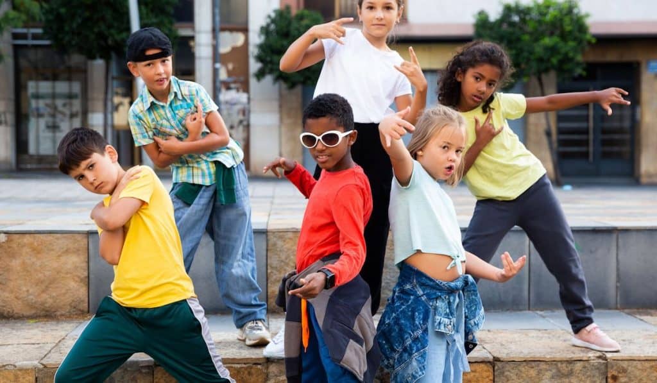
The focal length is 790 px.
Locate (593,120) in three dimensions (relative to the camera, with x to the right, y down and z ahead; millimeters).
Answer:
(6429, -1726, 19047)

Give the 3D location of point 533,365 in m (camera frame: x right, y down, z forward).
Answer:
(1.00, 0.85, 3.84)

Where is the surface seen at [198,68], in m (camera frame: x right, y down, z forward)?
(-3.08, -2.92, 18.64)

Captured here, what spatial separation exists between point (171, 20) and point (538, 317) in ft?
47.2

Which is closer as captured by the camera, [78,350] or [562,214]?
[78,350]

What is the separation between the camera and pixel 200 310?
10.9ft

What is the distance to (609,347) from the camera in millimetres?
3914

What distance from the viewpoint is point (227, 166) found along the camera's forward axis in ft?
12.7

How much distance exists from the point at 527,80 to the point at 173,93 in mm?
15064

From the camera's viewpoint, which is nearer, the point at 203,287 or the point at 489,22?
the point at 203,287

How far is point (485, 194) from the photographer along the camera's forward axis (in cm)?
400

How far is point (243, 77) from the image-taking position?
18859 mm

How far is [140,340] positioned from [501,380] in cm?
176

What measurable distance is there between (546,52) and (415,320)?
1431 cm

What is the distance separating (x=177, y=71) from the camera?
61.5 feet

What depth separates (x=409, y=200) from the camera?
3301 millimetres

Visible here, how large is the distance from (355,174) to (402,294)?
22.6 inches

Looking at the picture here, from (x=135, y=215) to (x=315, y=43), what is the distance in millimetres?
1160

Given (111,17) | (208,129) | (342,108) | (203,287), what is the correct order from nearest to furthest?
1. (342,108)
2. (208,129)
3. (203,287)
4. (111,17)

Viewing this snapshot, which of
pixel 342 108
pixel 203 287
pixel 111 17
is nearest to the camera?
pixel 342 108

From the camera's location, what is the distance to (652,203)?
29.6 ft

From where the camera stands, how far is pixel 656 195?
1236 centimetres

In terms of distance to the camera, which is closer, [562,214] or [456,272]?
[456,272]
